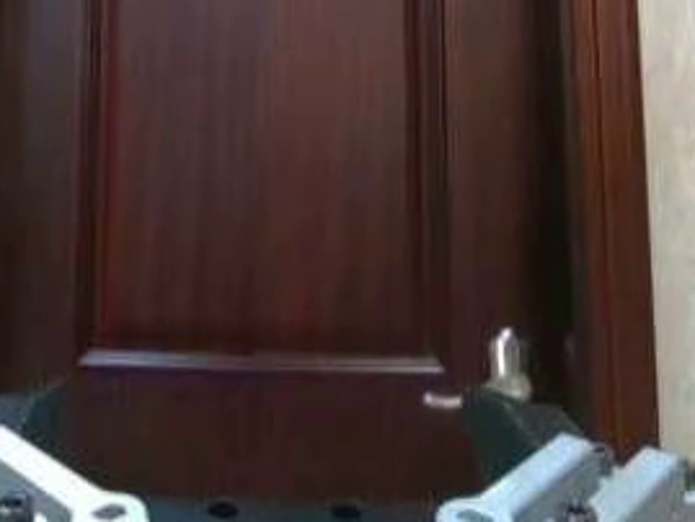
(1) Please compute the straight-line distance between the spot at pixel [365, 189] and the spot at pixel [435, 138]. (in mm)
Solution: 98
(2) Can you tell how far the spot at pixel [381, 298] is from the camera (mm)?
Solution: 1043
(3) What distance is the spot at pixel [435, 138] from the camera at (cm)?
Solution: 105.6
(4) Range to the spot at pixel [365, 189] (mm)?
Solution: 1049
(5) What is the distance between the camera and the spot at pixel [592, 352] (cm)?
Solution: 94.2
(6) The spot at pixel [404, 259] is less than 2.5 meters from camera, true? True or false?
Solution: true
